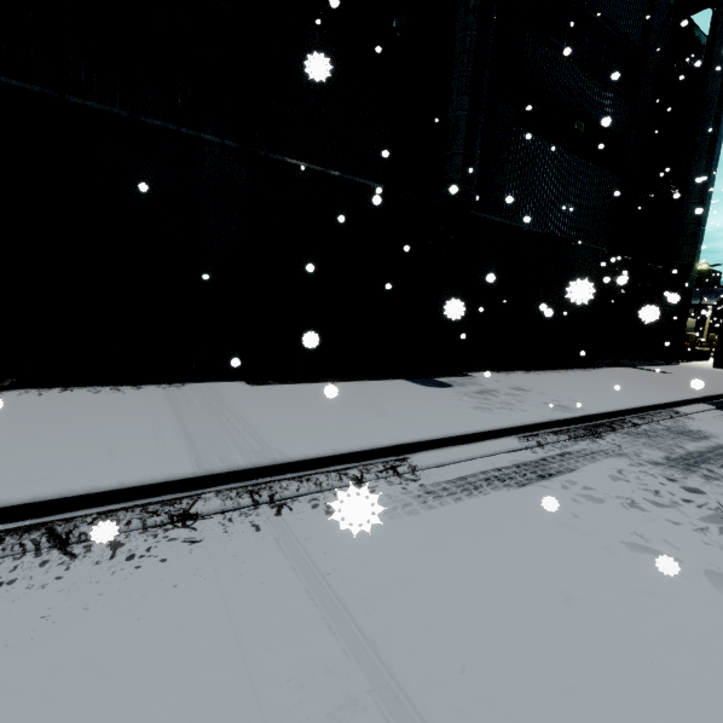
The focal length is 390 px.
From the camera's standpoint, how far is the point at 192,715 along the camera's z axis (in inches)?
80.7

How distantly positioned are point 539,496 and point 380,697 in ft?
11.1

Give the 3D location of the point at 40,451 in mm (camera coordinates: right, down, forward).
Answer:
(-3570, 1009, 4347)

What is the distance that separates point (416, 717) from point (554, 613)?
1.41 metres

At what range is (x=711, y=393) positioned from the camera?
478 inches

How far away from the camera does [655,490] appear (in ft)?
17.3

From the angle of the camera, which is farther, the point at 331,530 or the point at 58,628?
the point at 331,530

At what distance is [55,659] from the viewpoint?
2277 mm

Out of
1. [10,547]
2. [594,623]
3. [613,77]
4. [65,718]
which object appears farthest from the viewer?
[613,77]

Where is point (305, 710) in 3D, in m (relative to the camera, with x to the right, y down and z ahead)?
(-0.30, 1.89, 2.11)

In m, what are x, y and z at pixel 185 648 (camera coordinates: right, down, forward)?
(-1.08, 1.77, 2.41)

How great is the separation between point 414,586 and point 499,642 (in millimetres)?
708

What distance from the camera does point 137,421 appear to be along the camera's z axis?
18.3 ft

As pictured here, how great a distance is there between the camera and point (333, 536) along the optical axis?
3.65 meters

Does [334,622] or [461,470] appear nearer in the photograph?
[334,622]

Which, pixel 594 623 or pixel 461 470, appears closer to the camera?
pixel 594 623

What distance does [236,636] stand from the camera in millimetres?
2518

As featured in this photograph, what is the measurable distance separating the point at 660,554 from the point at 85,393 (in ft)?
27.5

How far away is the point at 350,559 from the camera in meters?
3.36

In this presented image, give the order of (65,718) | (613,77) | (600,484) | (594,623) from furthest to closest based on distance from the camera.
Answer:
(613,77) → (600,484) → (594,623) → (65,718)

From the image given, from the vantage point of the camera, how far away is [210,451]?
186 inches

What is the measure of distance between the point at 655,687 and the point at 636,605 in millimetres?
785

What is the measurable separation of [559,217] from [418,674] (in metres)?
15.3
